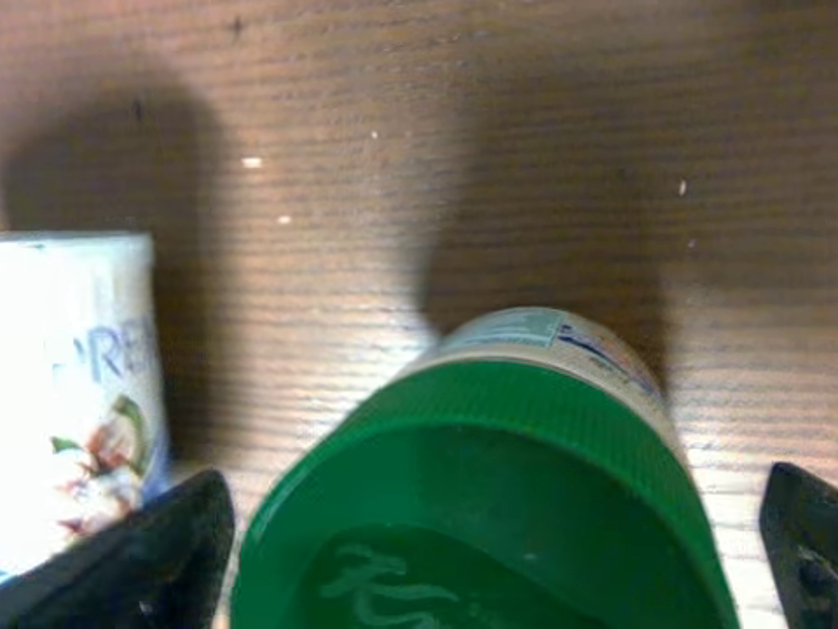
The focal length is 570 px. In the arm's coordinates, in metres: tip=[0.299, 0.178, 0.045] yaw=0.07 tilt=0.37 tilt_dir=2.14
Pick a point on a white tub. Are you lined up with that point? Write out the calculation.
White tub: at (39, 402)
Spot straight below the gripper: (486, 520)
Gap right in the image: about -0.092 m
Gap up in the image: about 0.014 m
Image right, in the arm's axes = (cos(yaw), sin(yaw)) = (cos(0.07), sin(0.07)) = (0.998, 0.070)
Image up, in the arm's axes = (-sin(yaw), cos(yaw)) = (-0.070, 0.998)
Move = gap right * image right + gap up * image up = -0.092 * (0.998, 0.070) + 0.014 * (-0.070, 0.998) = (-0.093, 0.008) m
Goal = tip + move = (0.299, 0.178) + (-0.093, 0.008) = (0.206, 0.186) m
Length of the move = sqrt((-0.093)^2 + 0.008^2) = 0.093 m
Lined up (within 0.02 m)? 0.093 >= 0.02, so no
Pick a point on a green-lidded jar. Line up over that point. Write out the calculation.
Green-lidded jar: at (493, 490)
Spot straight below the gripper: (486, 520)
Gap right in the image: about 0.006 m
Gap up in the image: about 0.019 m
Image right, in the arm's axes = (cos(yaw), sin(yaw)) = (cos(0.07), sin(0.07)) = (0.998, 0.070)
Image up, in the arm's axes = (-sin(yaw), cos(yaw)) = (-0.070, 0.998)
Move = gap right * image right + gap up * image up = 0.006 * (0.998, 0.070) + 0.019 * (-0.070, 0.998) = (0.005, 0.019) m
Goal = tip + move = (0.299, 0.178) + (0.005, 0.019) = (0.304, 0.197) m
Length of the move = sqrt(0.005^2 + 0.019^2) = 0.01965 m
Lined up to begin with (within 0.02 m)? 0.01965 < 0.02, so yes
